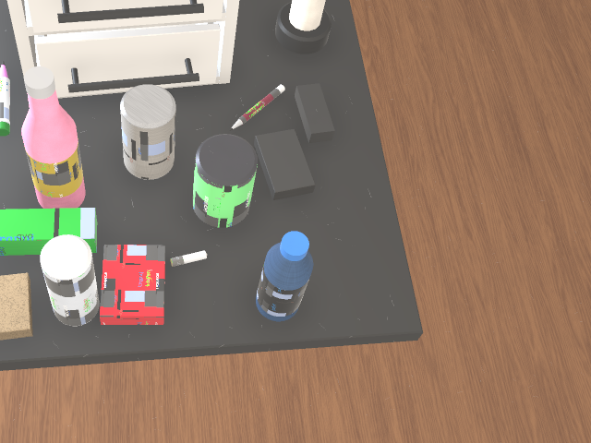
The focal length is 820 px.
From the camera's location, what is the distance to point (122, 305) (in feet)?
3.105

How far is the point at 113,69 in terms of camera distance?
1.065 metres

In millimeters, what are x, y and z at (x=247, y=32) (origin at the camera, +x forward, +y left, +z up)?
(1216, 71, 281)

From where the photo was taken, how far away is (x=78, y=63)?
104.0 centimetres

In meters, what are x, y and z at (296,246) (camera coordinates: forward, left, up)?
(0.876, -0.001, -0.027)

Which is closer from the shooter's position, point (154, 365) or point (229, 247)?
point (229, 247)

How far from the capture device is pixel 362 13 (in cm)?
215.9

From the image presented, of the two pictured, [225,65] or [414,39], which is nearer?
[225,65]

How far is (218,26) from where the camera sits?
3.439 feet

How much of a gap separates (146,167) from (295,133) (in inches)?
8.28

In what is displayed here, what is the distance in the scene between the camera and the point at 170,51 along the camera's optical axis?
106.0 cm

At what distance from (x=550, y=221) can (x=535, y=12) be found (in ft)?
2.184

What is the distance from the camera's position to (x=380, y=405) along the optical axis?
1.639 metres

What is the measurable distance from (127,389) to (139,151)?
716mm

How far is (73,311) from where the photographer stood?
36.00 inches

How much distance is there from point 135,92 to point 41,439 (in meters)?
0.817

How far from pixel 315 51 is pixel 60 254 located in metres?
0.532

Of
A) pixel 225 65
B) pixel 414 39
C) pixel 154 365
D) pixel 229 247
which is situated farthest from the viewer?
pixel 414 39

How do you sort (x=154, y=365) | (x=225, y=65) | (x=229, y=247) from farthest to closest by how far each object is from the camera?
(x=154, y=365)
(x=225, y=65)
(x=229, y=247)

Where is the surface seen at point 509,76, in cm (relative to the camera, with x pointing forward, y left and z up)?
(212.3, -55.1, 37.5)

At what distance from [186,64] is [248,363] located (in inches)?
29.56

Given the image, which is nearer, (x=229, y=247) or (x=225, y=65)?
(x=229, y=247)

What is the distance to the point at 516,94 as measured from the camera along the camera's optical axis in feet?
6.875
